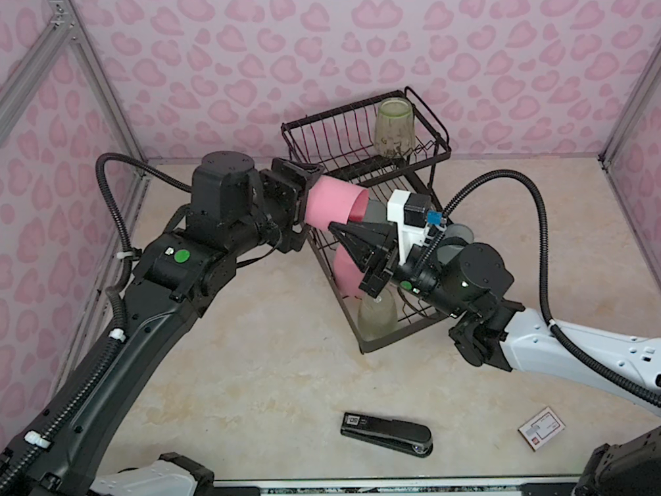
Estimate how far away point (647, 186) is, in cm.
113.0
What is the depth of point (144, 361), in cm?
45.6
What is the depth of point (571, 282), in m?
1.01
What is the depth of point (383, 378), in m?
0.89
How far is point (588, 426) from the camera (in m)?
0.83
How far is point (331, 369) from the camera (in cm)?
89.6
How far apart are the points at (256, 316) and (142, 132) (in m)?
0.56
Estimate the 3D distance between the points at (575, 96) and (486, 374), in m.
0.66
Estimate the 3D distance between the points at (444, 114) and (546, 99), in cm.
23.4
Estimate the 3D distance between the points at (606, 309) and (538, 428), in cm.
29.4
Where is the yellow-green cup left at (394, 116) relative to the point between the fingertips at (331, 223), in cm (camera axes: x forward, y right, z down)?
25.2, 10.9, -18.6
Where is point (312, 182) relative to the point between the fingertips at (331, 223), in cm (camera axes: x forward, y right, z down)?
-2.2, -2.4, -5.5
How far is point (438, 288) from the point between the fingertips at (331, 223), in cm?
16.3
